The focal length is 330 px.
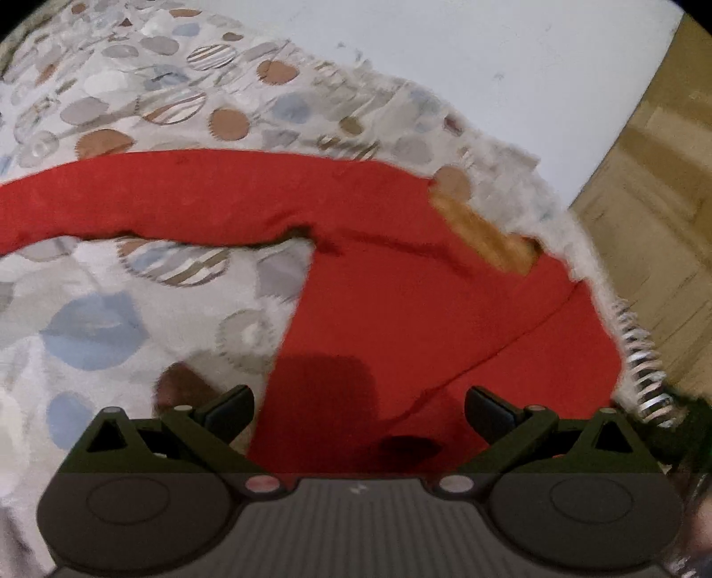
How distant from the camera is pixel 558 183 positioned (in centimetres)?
121.7

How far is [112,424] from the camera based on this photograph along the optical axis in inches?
2.90

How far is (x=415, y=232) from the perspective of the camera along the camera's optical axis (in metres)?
0.29

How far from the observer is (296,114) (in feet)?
1.21

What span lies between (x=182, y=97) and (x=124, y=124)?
0.08 m

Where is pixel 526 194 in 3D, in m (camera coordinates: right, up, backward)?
(0.304, 0.207, -0.522)

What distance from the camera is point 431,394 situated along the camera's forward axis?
7.42 inches

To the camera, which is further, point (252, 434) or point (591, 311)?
point (591, 311)

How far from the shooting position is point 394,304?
22.8cm

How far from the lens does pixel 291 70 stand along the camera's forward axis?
0.37m

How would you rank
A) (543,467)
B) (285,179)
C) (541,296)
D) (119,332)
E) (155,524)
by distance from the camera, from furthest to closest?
(541,296) → (285,179) → (119,332) → (543,467) → (155,524)

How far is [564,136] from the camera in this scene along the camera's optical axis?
3.513 feet

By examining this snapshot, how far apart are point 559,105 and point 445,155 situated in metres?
1.09

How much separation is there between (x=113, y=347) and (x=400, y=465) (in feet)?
0.54

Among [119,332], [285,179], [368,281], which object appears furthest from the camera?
[285,179]

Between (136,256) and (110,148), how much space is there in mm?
165

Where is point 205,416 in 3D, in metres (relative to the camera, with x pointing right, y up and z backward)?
(-0.052, -0.037, -0.098)

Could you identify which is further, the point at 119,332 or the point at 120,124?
the point at 120,124

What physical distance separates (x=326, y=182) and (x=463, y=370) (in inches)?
8.05

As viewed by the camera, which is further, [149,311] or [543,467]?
[149,311]

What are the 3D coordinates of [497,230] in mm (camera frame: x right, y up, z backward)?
(167, 94, -370)

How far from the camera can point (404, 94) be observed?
1.476ft

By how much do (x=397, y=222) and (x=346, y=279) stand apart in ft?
0.30
